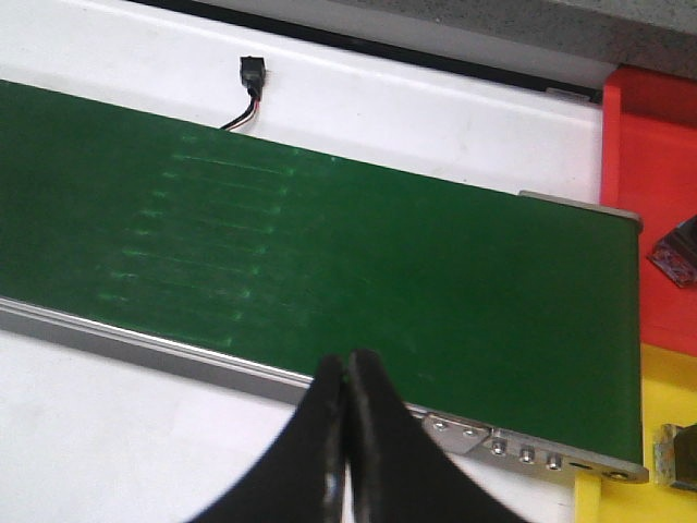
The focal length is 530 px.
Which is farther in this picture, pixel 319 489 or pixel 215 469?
pixel 215 469

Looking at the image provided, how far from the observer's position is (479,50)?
48.1 cm

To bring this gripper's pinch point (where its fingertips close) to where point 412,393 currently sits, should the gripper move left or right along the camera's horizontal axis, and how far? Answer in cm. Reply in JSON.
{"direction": "right", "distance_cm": 3.2}

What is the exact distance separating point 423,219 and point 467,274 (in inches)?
1.74

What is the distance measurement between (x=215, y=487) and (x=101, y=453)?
0.072m

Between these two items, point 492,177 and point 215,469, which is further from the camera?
point 492,177

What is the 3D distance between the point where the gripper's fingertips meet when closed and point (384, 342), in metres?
0.181

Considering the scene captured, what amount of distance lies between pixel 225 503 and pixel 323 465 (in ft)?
0.047

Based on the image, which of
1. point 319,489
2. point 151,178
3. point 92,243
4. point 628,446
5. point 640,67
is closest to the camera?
point 319,489

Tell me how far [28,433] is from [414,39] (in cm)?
42.6

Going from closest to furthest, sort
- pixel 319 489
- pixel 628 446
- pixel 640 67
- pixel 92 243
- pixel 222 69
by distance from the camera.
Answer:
pixel 319 489 < pixel 628 446 < pixel 92 243 < pixel 640 67 < pixel 222 69

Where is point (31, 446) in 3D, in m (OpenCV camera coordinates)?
(-0.189, 0.119, 0.325)

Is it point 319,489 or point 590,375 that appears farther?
point 590,375

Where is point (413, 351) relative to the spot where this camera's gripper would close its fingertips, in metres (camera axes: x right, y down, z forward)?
(0.034, 0.024, 0.177)

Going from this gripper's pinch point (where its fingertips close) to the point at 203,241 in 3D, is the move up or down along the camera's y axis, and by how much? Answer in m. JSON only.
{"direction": "up", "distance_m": 0.036}

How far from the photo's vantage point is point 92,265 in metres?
0.310

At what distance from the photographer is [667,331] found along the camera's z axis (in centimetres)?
34.7

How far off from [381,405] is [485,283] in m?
0.239

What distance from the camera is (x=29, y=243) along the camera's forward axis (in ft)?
1.033

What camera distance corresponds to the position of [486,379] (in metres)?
0.288

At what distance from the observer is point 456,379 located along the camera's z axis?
11.32 inches

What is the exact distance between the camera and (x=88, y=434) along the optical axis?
0.331m

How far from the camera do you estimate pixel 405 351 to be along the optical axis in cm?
29.4

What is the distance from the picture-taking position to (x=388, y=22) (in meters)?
0.481

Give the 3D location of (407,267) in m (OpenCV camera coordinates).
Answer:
(0.037, 0.011, 0.318)

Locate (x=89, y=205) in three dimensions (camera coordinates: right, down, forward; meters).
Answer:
(-0.155, -0.027, 0.329)

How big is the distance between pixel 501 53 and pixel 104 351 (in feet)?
1.310
